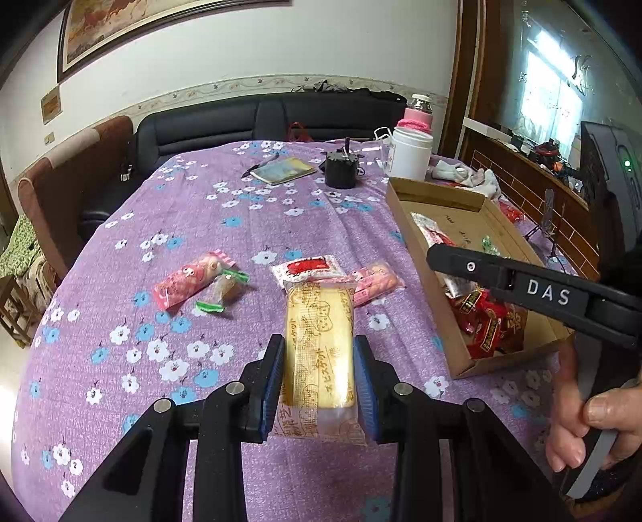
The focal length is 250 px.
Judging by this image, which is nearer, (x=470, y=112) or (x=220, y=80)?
(x=470, y=112)

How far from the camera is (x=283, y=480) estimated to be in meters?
0.12

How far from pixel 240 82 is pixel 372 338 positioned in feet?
5.61

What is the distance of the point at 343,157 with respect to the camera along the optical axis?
388 millimetres

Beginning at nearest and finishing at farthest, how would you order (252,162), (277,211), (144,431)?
1. (144,431)
2. (277,211)
3. (252,162)

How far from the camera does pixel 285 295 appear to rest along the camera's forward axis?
240 mm

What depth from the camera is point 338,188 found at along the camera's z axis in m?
0.41

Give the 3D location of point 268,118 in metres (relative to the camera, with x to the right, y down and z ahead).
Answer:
(-0.277, -0.900, 1.170)

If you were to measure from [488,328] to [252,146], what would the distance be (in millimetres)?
632

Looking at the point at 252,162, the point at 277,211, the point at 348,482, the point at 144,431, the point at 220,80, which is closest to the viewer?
the point at 144,431

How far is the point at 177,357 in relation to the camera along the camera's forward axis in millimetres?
182

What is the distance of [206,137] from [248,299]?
4.552 feet

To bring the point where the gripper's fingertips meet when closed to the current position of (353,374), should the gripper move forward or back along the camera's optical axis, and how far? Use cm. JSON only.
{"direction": "back", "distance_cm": 2.0}

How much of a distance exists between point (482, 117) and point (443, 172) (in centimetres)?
113.9

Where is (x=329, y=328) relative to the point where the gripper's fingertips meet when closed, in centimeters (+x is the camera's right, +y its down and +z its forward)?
(0.6, -0.9, -0.6)

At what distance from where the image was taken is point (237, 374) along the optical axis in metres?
0.18

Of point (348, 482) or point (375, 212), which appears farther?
point (375, 212)

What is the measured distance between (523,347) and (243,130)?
1.51 m

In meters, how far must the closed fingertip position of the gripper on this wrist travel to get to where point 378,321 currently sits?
0.11

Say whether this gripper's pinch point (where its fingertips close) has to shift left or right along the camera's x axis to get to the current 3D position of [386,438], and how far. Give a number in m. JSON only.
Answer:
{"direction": "right", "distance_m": 0.023}

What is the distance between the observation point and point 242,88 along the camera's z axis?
119.5 centimetres

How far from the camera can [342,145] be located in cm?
58.9

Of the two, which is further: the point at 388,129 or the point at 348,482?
the point at 388,129

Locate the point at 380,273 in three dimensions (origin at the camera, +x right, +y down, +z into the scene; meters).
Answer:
(0.063, -0.004, 0.240)

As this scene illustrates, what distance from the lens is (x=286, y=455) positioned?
137 mm

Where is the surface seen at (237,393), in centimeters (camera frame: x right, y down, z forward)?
(-2.7, 4.0, 7.4)

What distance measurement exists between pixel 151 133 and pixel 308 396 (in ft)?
5.55
